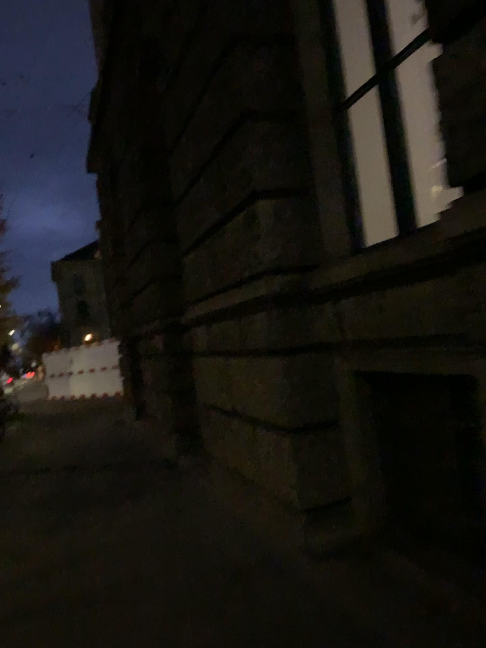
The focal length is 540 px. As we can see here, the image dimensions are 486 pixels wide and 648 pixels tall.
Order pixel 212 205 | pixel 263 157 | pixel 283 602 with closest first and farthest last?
pixel 283 602
pixel 263 157
pixel 212 205

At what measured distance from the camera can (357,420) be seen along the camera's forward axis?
3.40 m

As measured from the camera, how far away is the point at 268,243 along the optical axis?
354 centimetres

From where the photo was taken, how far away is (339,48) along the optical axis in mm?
3727

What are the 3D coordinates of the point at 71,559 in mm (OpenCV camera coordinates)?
(-1248, 1770, 3951)

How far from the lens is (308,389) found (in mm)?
3428

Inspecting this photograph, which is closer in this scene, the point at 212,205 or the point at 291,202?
the point at 291,202

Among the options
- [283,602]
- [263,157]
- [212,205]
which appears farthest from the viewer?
[212,205]

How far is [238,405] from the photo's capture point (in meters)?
4.25

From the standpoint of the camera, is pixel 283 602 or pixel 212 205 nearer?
pixel 283 602

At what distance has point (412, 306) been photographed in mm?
2596

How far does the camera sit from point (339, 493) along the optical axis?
3492 millimetres

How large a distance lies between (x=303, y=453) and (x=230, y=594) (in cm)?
94

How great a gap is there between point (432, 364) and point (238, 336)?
167 centimetres

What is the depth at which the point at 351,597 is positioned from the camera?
2.77m

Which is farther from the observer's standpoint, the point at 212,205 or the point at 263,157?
the point at 212,205

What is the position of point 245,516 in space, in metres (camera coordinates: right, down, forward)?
(0.03, 1.57, 4.26)

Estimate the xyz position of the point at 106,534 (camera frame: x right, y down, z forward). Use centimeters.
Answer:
(-110, 177, 440)

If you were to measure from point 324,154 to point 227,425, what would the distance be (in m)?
2.32

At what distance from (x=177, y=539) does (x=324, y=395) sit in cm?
168

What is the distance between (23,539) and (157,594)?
1864 mm

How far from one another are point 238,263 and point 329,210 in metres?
0.79

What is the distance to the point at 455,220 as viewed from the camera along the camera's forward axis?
1.81m
